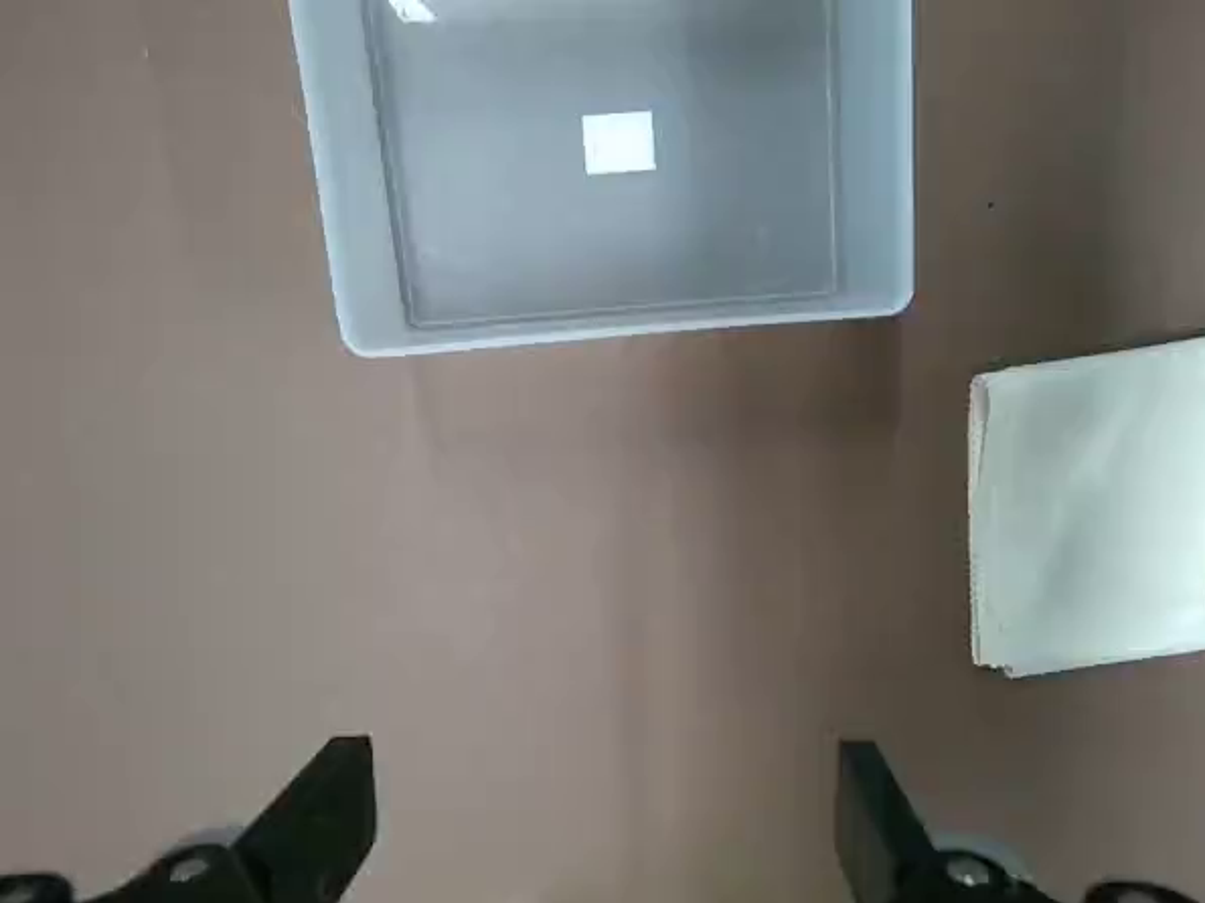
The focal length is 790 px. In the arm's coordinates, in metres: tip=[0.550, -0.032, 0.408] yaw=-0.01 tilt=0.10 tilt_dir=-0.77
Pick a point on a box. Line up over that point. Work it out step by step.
Box: at (608, 322)
Spot straight below the gripper: (605, 454)
Offset right in the picture ≈ 0.004 m
Offset up in the picture ≈ 0.090 m
Picture right, in the arm's axes = (cos(yaw), sin(yaw)) = (cos(-0.01), sin(-0.01)) = (1.000, -0.010)
Picture up, in the arm's axes = (-sin(yaw), cos(yaw)) = (0.010, 1.000)
Move = offset right * picture right + offset up * picture up = 0.004 * (1.000, -0.010) + 0.090 * (0.010, 1.000) = (0.005, 0.090) m
New position = tip + move = (0.550, -0.032) + (0.005, 0.090) = (0.555, 0.058) m
Distance to move = sqrt(0.005^2 + 0.090^2) = 0.090 m
Already lined up (within 0.02 m)? 0.090 >= 0.02, so no
